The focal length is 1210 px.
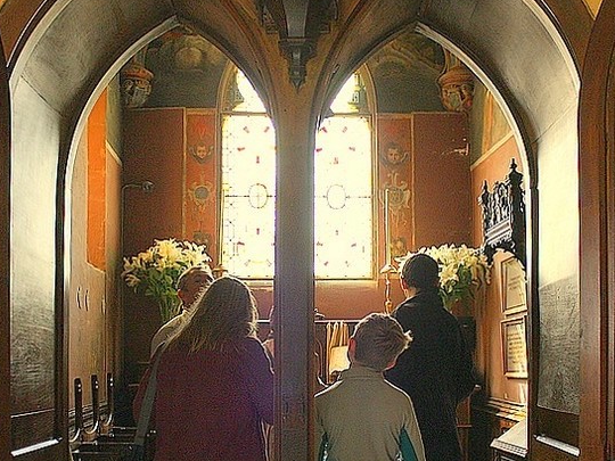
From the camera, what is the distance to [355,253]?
1078 centimetres

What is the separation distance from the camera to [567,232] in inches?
172

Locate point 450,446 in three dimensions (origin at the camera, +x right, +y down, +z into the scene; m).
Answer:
(0.57, 0.86, 4.79)

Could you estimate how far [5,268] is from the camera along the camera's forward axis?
3.81 meters

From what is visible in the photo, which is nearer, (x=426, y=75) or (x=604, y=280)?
(x=604, y=280)

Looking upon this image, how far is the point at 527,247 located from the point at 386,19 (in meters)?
1.12

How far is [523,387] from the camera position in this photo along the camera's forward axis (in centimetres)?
791

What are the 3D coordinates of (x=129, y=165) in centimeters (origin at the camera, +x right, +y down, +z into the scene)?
(-156, -57, 1060)

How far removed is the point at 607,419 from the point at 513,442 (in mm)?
2361

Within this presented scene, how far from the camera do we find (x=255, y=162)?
1082 cm

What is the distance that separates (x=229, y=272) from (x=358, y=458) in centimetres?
679

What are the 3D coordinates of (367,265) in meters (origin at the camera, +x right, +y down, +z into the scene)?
(0.53, 0.32, 10.76)

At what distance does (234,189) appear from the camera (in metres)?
10.8

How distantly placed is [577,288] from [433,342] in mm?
795

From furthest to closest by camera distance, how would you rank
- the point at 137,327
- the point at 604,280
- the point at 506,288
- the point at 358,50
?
the point at 137,327 → the point at 506,288 → the point at 358,50 → the point at 604,280

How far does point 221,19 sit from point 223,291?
1.05 meters

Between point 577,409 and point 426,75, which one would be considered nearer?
point 577,409

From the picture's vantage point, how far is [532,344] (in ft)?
15.6

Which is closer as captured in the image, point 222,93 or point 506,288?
point 506,288

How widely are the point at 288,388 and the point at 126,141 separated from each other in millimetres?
7015

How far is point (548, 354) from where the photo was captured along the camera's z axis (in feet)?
15.1

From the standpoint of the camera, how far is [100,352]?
9007 mm

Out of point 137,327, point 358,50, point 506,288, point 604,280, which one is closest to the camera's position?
point 604,280
